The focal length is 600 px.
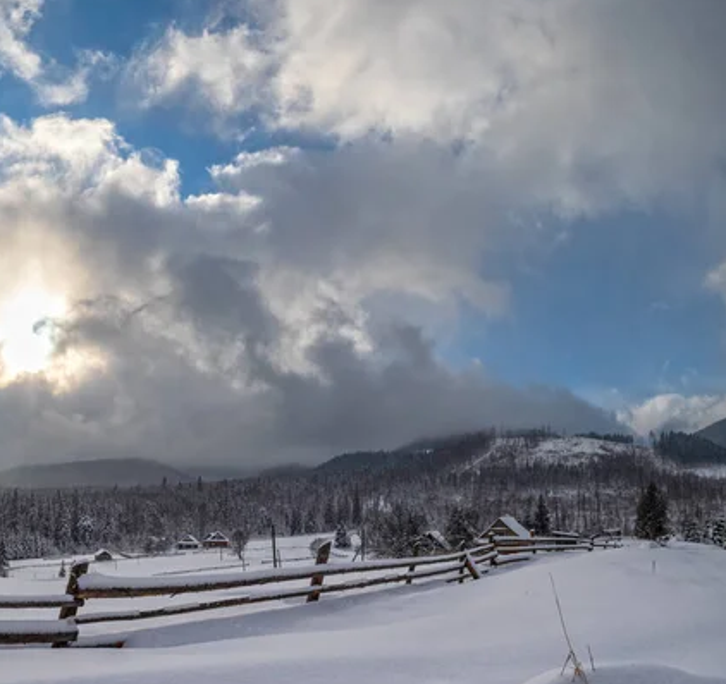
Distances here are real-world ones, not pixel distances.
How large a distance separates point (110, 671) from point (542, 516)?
70.5m

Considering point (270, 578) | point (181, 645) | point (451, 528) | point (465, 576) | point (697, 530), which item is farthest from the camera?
point (697, 530)

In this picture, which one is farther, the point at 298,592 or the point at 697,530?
the point at 697,530

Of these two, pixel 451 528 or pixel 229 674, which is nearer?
pixel 229 674

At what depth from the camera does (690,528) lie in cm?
7743

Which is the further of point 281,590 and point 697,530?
point 697,530

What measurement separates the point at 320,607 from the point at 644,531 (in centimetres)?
6347

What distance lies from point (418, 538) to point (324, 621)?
51.9 metres

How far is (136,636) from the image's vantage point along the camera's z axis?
7961mm

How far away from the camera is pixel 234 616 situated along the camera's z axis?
10065mm

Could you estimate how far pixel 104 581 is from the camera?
804 centimetres

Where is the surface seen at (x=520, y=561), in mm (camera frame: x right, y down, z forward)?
(6521, 9210, 25349)

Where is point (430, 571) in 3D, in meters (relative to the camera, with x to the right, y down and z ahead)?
(1.85, 6.33, 16.41)

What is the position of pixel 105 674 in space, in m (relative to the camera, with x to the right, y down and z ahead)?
(-2.49, 3.24, 5.45)

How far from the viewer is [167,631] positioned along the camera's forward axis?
8.48m

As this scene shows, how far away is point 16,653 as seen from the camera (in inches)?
249

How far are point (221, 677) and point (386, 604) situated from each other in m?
7.20

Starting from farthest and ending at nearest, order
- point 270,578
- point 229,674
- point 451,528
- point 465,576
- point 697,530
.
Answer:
point 697,530 → point 451,528 → point 465,576 → point 270,578 → point 229,674

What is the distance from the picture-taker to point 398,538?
67846 millimetres

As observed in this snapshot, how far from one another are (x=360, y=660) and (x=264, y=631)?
338cm

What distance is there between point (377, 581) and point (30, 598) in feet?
27.7

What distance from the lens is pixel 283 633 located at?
30.5 feet

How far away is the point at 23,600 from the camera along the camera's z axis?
282 inches
